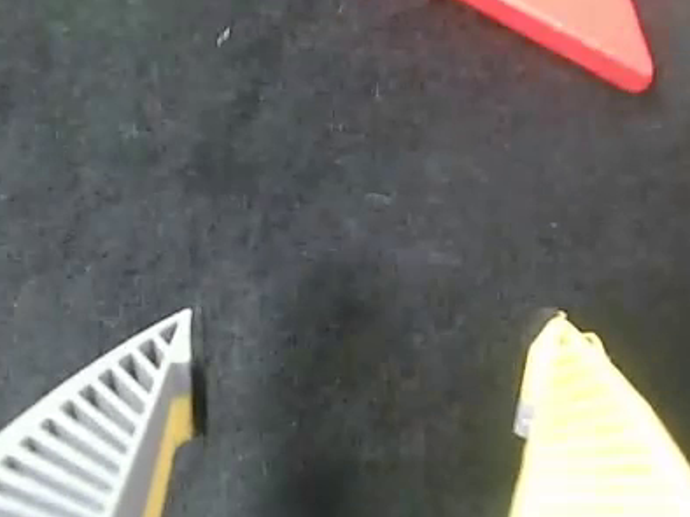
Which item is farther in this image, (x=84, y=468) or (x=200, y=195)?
(x=200, y=195)

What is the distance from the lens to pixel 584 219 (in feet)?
0.529

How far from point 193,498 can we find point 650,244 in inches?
3.89

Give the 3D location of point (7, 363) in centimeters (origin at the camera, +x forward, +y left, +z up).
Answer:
(15.7, 6.8, -2.2)

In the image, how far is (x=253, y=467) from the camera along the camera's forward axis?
152mm

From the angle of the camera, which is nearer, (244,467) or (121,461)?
(121,461)

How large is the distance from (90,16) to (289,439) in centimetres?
10.3

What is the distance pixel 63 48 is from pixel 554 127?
10.7cm

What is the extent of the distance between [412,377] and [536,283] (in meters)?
0.030

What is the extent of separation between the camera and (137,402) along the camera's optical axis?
0.108 metres

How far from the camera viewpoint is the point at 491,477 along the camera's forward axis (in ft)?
0.497

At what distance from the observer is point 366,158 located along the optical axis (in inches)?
6.49

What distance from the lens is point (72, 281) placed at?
16.0cm

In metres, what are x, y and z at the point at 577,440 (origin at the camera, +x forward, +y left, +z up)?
(0.107, -0.029, -0.023)

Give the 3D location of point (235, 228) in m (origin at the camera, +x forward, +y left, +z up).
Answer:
(0.162, 0.022, 0.006)

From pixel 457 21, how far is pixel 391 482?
0.095m

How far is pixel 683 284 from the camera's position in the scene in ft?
0.520

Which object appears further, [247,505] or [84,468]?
[247,505]

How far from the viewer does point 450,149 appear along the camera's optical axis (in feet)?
0.542

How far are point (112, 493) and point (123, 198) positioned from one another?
0.086 metres

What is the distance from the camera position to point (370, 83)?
169 mm
